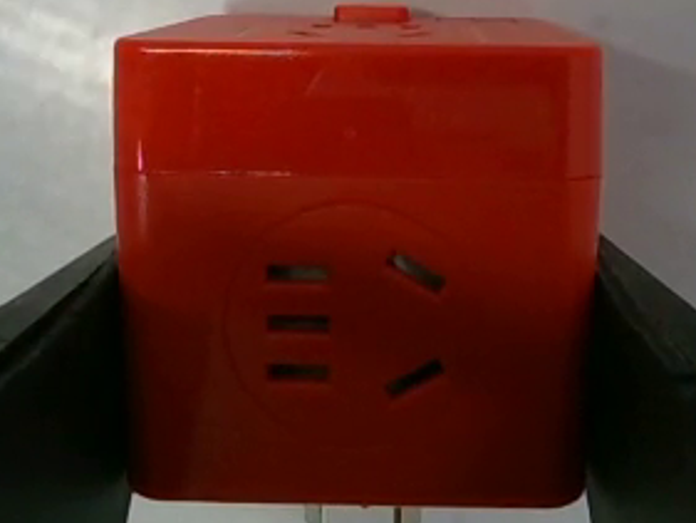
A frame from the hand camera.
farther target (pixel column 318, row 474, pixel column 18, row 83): pixel column 18, row 83
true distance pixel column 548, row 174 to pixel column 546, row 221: 0.5 cm
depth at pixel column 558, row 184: 10.8 cm
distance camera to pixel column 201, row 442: 11.9 cm
